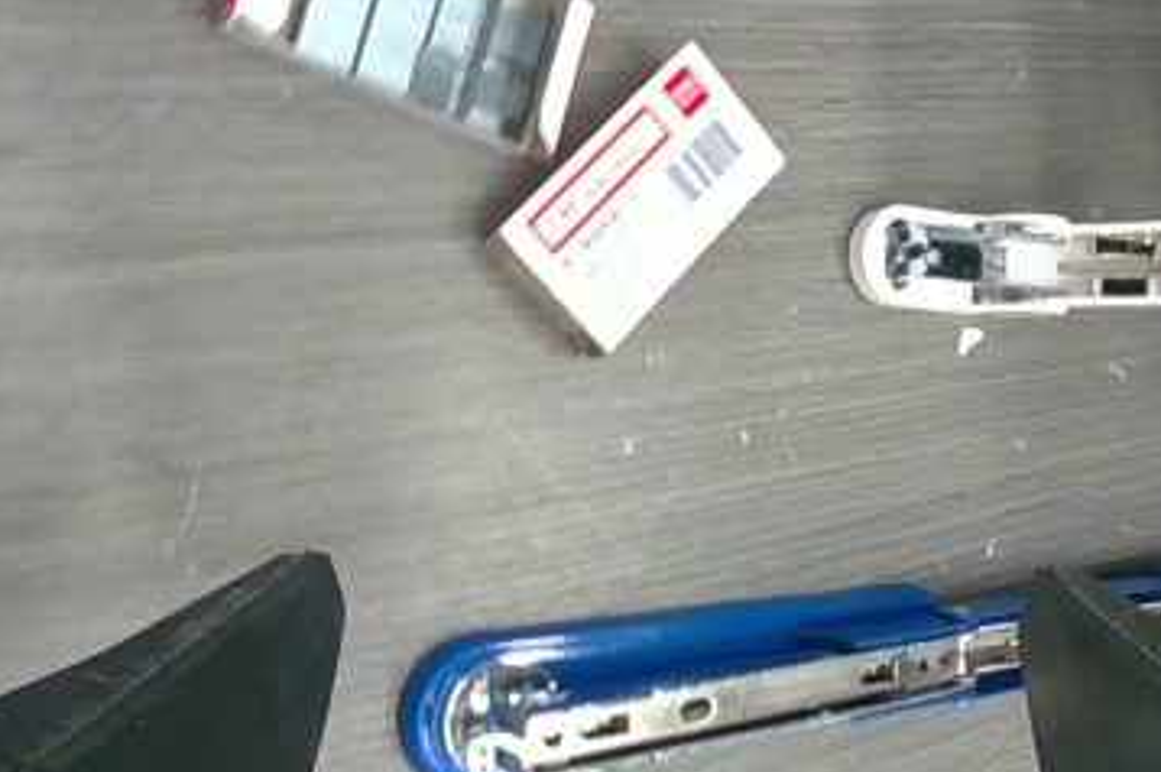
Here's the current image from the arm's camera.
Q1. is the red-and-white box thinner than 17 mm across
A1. No

